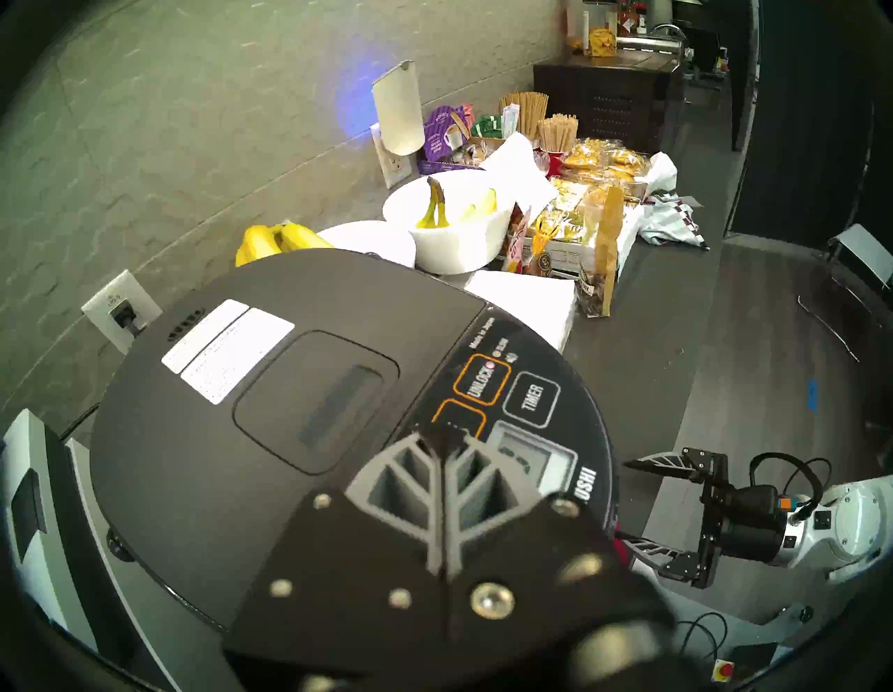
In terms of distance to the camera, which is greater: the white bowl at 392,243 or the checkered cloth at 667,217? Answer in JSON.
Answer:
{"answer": "checkered cloth"}
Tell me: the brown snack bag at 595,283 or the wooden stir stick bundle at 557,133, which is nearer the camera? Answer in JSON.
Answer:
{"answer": "brown snack bag"}
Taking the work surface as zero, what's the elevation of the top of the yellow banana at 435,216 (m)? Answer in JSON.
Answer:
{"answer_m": 0.262}
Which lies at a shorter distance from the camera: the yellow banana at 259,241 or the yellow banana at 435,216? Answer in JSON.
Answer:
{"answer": "yellow banana at 259,241"}
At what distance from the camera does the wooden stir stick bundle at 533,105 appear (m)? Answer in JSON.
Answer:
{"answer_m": 0.812}
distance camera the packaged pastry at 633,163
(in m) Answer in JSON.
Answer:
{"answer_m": 0.734}
